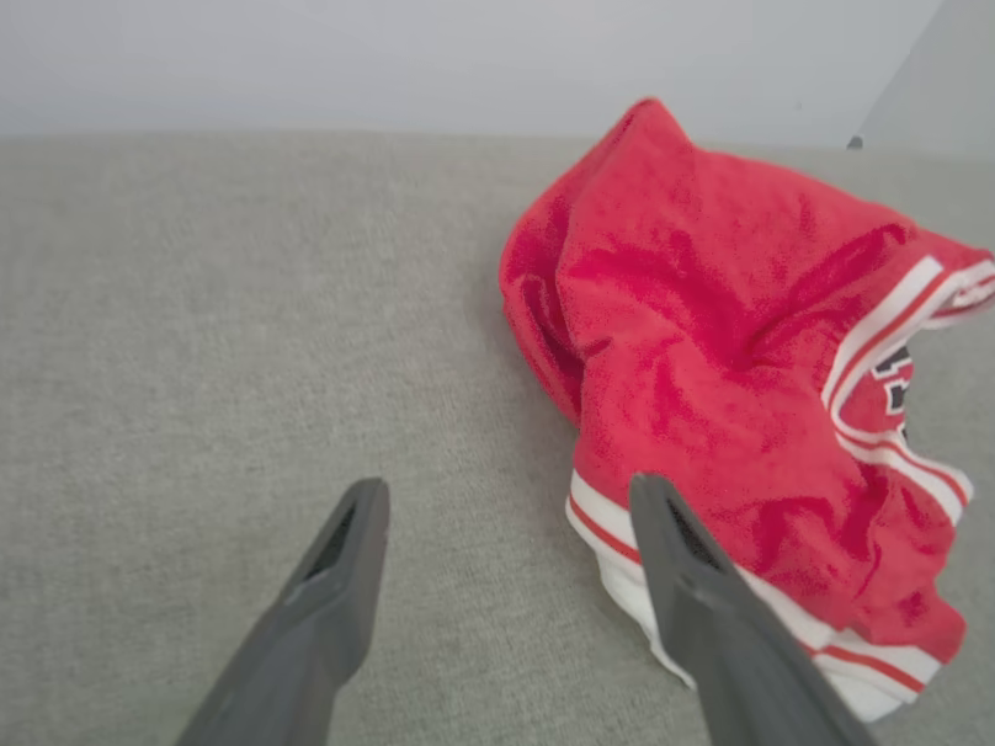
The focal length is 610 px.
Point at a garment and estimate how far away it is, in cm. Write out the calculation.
Pixel: (721, 291)
Edge pixels: (504, 311), (958, 518)
Apparent span = sqrt((958 - 504)^2 + (518 - 311)^2) = 499 px
Real span: about 16.9 cm
Distance from the camera = focal length * real span / apparent span = 610 * 16.9 / 499 = 20.7 cm
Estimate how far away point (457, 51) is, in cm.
46.3
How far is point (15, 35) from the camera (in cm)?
35.6
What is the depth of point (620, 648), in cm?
19.5
